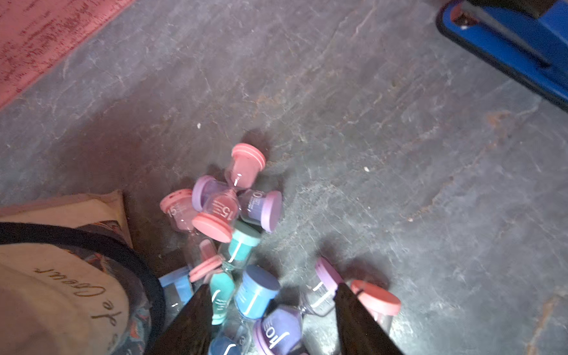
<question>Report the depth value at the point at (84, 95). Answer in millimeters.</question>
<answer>378</answer>
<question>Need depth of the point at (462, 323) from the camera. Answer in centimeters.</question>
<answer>21.5</answer>
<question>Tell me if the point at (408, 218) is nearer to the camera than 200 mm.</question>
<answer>Nope</answer>
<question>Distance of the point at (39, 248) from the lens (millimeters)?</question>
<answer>153</answer>
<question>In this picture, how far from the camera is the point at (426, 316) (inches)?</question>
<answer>8.7</answer>
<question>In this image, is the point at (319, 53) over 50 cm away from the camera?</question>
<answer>Nope</answer>
